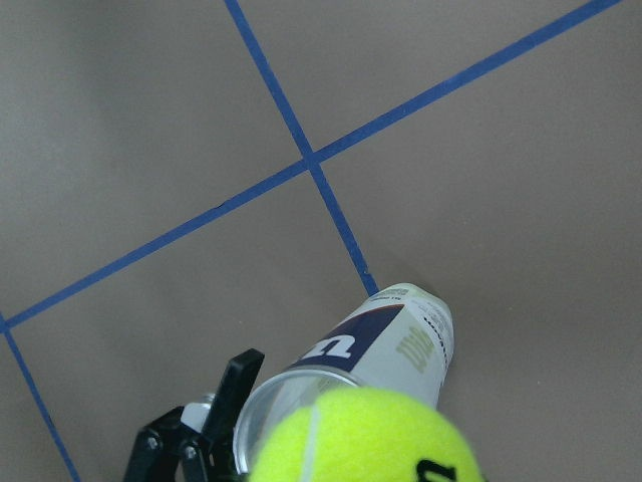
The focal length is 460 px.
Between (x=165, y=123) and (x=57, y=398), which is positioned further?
(x=57, y=398)

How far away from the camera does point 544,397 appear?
0.360 metres

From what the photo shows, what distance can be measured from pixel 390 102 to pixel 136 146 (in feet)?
0.780

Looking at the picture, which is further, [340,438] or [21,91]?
[21,91]

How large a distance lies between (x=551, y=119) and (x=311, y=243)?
0.206 meters

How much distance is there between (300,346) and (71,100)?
321 mm

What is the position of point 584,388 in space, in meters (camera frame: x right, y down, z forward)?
(0.200, 0.113, 0.351)

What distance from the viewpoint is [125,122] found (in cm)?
43.2

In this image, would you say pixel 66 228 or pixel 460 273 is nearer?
pixel 460 273

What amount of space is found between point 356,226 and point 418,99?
4.35 inches

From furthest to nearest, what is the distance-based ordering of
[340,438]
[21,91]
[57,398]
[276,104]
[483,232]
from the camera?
[57,398], [21,91], [276,104], [483,232], [340,438]

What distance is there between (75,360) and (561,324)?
0.469m

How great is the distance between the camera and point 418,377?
0.220 m

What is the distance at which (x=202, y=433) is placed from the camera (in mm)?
202

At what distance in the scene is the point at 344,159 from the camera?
0.379 metres

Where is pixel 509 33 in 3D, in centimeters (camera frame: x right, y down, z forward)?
(13.5, -14.8, 33.2)

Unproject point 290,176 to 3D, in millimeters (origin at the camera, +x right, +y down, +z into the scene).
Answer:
(-26, -54, 394)

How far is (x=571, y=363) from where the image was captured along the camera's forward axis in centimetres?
35.1

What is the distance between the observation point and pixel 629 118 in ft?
1.044

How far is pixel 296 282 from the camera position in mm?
406

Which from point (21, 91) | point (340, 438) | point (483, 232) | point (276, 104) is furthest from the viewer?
point (21, 91)

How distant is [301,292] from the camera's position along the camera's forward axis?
0.406 m

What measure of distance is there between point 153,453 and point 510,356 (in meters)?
0.274
